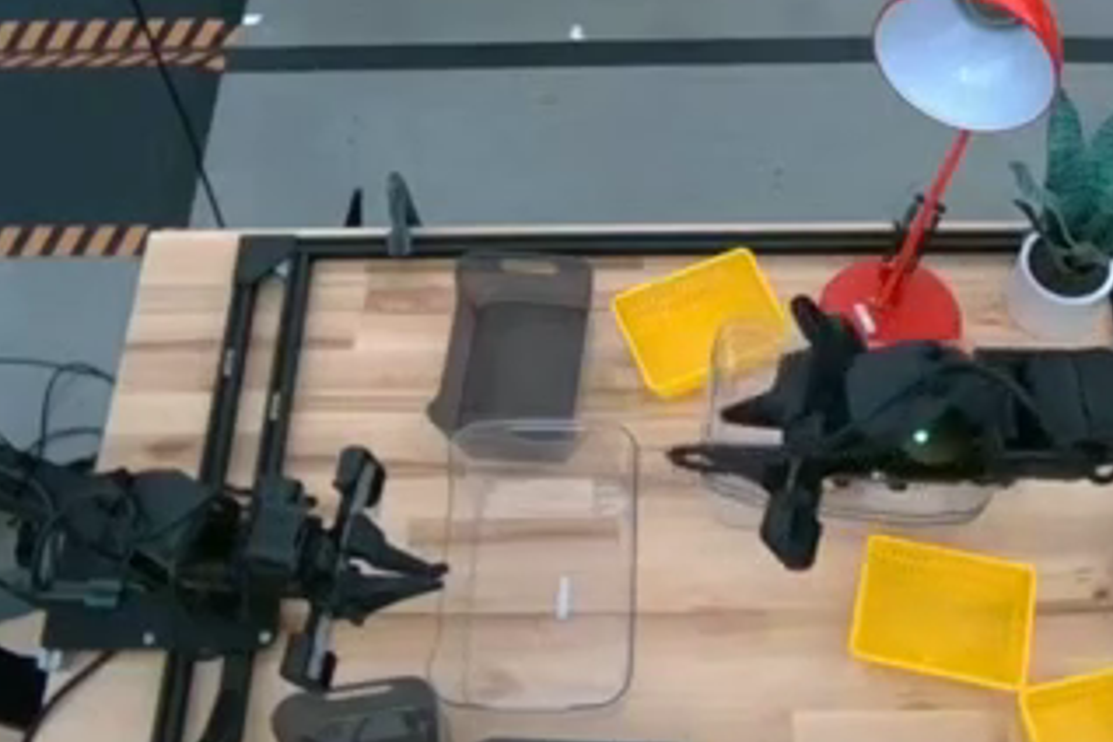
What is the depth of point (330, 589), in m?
0.816
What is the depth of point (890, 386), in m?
0.653
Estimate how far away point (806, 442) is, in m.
0.699
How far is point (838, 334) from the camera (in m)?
0.786
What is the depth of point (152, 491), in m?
0.771
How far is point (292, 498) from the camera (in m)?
0.794
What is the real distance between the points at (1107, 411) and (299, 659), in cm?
56.8
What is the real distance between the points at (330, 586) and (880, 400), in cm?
43.2
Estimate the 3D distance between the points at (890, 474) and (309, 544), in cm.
42.7
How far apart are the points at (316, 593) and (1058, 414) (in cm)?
53.2
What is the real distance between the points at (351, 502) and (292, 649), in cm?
12.3
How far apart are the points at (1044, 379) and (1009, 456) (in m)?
0.058
